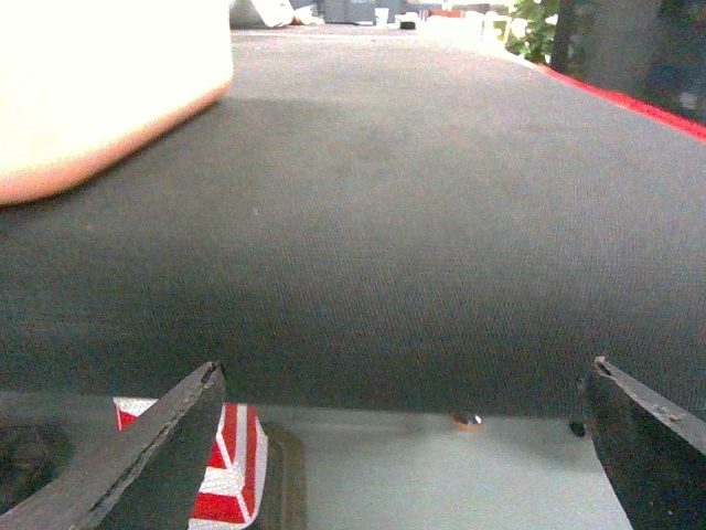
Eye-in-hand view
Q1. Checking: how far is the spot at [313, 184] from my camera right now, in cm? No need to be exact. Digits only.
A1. 22

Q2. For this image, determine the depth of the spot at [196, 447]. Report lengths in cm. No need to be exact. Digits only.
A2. 9

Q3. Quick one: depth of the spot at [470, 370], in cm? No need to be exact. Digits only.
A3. 17

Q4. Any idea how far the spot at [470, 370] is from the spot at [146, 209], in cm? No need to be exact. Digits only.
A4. 16

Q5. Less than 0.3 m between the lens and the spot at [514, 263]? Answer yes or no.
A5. yes

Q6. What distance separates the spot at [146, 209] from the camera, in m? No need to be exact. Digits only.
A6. 0.20

